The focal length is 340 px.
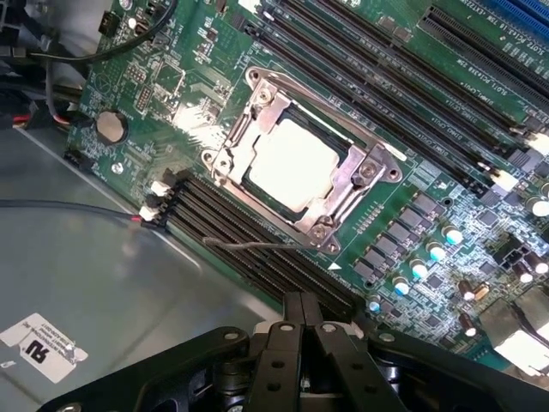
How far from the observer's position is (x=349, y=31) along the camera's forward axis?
16.6 centimetres

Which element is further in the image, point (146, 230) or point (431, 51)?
point (146, 230)

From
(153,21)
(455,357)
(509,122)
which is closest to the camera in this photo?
(455,357)

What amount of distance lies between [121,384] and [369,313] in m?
0.166

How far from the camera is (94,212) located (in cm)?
21.3

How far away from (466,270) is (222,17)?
0.639 ft

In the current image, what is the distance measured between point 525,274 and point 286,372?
15.5cm

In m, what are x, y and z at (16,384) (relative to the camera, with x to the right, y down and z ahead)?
(-0.094, 0.064, 0.122)

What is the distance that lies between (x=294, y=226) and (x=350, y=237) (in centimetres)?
3.4

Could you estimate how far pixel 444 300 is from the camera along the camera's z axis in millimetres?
197

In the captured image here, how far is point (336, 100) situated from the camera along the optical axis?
178mm

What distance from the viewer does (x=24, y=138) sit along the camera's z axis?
22.9cm

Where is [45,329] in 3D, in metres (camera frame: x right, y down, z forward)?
(-0.097, 0.051, 0.142)

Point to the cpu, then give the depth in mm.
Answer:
(292,163), 189 mm

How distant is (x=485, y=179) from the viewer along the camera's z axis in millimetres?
167

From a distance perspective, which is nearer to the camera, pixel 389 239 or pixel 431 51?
pixel 431 51

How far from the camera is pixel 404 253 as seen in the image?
0.194m

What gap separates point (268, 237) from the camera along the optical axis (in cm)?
21.4
